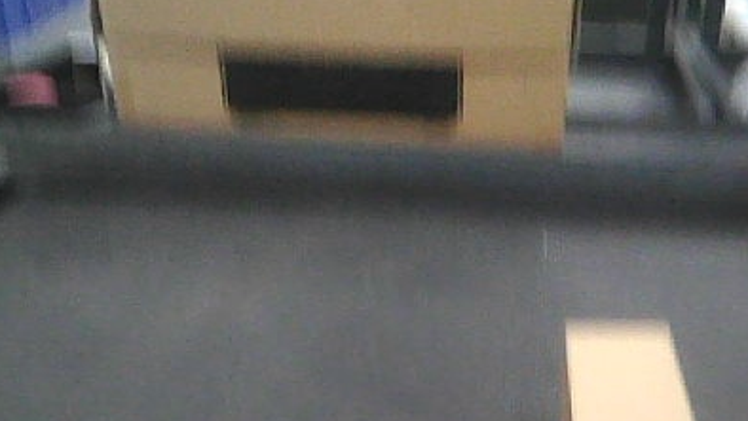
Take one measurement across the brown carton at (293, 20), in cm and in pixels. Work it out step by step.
True size ≈ 45.8 cm
Opposite edges: (102, 14), (570, 31)
Size in pixels = √((570 − 102)² + (31 − 14)²) = 468 px
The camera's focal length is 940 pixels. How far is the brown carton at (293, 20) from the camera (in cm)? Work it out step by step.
Distance from the camera = focal length × true size / size in pixels = 940 × 45.8 / 468 = 92.0 cm
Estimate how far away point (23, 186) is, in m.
1.00
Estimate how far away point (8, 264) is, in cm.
85.5
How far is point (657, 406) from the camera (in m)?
0.43
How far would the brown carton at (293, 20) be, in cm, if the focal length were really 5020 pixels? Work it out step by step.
Distance from the camera = focal length × true size / size in pixels = 5020 × 45.8 / 468 = 491.3 cm
